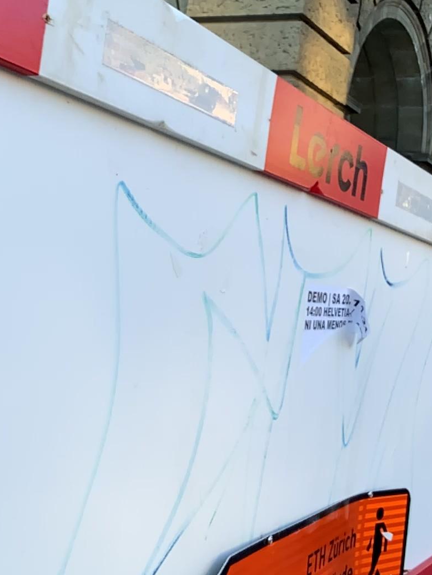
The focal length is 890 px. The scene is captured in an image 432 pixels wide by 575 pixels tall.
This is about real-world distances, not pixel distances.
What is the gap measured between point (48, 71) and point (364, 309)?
3.36 ft

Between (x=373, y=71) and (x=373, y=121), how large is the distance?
0.10m

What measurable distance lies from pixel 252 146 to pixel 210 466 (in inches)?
18.8

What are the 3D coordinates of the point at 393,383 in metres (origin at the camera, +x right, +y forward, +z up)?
(0.40, 1.99, -0.21)

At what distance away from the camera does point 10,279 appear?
93 centimetres

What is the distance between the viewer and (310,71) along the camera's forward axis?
1470 millimetres

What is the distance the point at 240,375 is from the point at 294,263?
233 mm

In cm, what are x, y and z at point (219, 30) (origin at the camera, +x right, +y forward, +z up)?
(0, 120, 35)

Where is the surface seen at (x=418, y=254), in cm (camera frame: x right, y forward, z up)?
(48, 208, 8)

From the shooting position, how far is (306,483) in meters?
1.63

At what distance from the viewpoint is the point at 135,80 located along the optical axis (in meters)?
1.04

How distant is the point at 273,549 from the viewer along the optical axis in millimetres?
1519

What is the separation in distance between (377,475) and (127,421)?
3.13 ft

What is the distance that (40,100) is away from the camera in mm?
932

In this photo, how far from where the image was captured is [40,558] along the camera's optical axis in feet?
3.33

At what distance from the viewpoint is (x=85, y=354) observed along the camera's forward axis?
105 cm

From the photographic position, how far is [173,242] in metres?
1.18
